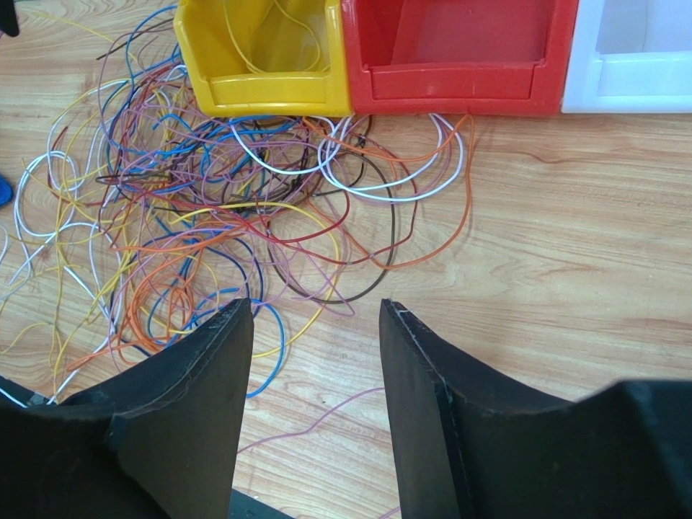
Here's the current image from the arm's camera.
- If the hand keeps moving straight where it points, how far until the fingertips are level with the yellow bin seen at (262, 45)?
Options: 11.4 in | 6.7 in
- 11.4 in
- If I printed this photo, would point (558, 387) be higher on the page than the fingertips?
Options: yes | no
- no
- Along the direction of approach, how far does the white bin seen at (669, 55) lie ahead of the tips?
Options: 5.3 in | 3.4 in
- 5.3 in
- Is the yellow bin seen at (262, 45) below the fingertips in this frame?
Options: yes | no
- no
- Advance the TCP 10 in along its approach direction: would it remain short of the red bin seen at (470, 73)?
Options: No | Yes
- No
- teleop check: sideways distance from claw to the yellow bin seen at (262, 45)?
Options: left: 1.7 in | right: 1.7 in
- left: 1.7 in
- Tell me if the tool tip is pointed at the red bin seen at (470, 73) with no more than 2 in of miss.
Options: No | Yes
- No
